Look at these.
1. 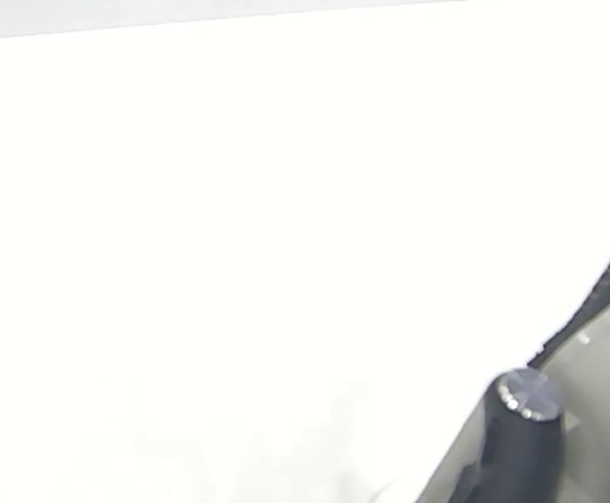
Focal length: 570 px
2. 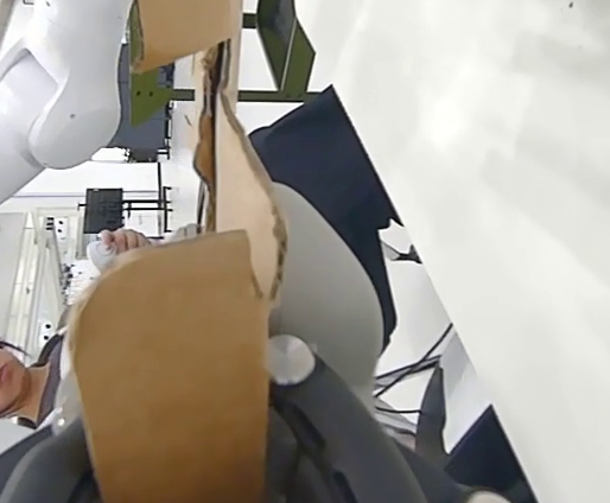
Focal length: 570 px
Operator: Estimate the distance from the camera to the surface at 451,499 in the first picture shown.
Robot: 8 centimeters
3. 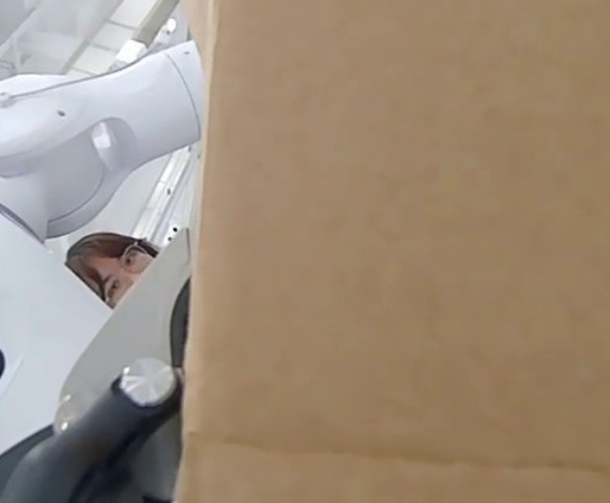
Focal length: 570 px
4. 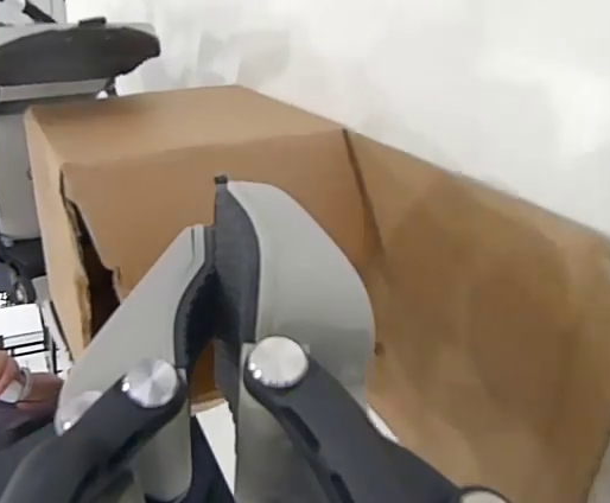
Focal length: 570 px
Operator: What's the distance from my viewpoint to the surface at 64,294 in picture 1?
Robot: 42 centimeters
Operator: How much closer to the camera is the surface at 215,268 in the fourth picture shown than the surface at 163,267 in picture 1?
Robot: 28 centimeters
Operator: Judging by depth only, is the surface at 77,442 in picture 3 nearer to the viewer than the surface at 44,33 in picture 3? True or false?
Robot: True
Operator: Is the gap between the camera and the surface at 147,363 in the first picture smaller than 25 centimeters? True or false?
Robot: False
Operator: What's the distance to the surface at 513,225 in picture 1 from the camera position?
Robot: 31 centimeters
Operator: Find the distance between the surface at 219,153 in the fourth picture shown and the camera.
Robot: 14 centimeters
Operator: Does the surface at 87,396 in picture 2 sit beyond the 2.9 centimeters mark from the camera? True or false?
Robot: True
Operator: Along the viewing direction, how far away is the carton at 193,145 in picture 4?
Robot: 14 centimeters
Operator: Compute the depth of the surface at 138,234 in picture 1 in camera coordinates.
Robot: 41 centimeters
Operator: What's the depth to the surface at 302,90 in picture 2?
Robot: 102 centimeters
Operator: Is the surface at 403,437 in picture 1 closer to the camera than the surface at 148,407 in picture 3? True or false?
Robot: False
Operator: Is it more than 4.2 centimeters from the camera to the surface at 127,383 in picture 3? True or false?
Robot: True
